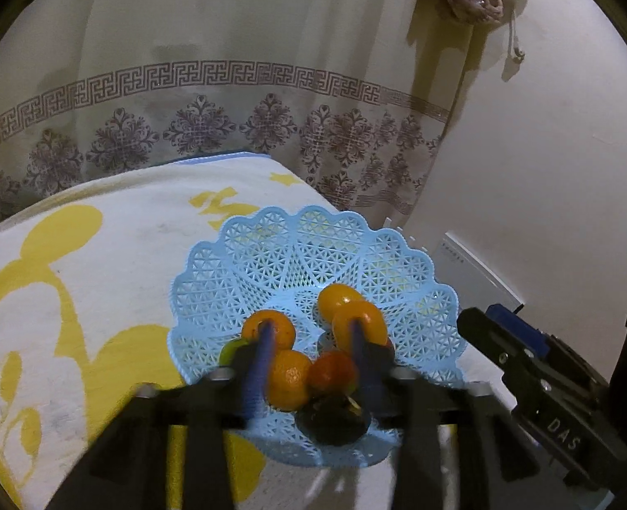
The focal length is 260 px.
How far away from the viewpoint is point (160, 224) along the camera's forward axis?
0.26 m

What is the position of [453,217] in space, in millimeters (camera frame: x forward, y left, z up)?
(842, -523, 143)

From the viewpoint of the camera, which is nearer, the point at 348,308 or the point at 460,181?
the point at 348,308

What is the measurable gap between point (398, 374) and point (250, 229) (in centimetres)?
17.9

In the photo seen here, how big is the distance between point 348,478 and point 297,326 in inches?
5.05

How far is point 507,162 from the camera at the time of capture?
0.62 metres

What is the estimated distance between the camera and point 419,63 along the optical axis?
59.1 cm

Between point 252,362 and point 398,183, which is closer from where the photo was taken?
point 252,362

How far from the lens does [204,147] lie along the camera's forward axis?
1.489 ft

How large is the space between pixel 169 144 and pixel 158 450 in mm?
507

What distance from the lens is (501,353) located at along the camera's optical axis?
95 millimetres

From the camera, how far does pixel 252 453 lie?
12.7cm

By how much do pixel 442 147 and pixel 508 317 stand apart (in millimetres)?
841

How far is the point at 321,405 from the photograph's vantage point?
125mm

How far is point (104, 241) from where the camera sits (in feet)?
0.74

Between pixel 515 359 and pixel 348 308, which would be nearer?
pixel 515 359

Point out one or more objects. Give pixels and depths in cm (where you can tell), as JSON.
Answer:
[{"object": "green fruit", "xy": [232, 349]}, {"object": "red tomato", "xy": [333, 369], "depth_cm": 13.1}, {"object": "dark fruit", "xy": [333, 422], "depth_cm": 11.6}, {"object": "yellow-printed towel", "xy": [120, 251], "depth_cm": 22.0}, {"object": "blue lattice basket", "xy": [298, 218], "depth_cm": 24.2}]

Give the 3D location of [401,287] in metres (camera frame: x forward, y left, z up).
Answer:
(0.228, -0.082, -0.030)
